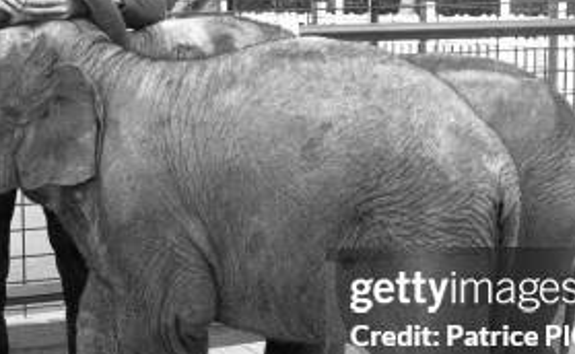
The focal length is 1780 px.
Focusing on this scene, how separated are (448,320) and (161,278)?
2.63ft

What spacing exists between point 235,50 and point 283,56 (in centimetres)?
24

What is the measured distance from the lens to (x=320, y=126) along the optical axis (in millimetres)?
4664

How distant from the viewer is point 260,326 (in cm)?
490

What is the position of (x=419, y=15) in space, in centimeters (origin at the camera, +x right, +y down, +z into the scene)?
(97, -120, 1323)

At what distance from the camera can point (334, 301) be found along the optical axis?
15.4 feet

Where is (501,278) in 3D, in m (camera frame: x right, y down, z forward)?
(0.58, 0.28, 4.83)

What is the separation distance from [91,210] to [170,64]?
0.47 metres

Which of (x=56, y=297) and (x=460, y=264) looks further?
(x=56, y=297)

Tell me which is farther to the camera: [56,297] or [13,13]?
[56,297]

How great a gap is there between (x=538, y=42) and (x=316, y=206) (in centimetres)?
925

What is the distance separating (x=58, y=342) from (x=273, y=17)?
13.5ft

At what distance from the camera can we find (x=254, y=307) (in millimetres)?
4848

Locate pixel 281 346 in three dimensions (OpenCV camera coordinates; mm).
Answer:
(-19, 528, 5535)

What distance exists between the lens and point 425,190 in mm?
4601

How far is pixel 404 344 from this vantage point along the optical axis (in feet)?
15.2

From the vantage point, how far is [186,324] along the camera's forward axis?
4.89 metres

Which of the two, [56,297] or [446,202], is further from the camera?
[56,297]

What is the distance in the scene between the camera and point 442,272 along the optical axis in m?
4.63

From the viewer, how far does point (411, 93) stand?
469 cm

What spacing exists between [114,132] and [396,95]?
0.81 meters
